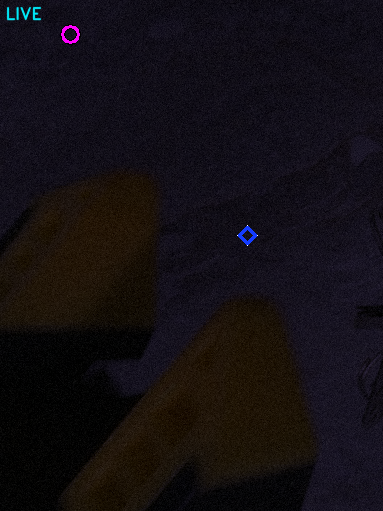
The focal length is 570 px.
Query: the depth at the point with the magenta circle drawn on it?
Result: around 19.7 in
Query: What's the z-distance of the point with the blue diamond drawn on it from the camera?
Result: around 17.1 in
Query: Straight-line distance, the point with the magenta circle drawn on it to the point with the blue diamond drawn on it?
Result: around 9.0 in
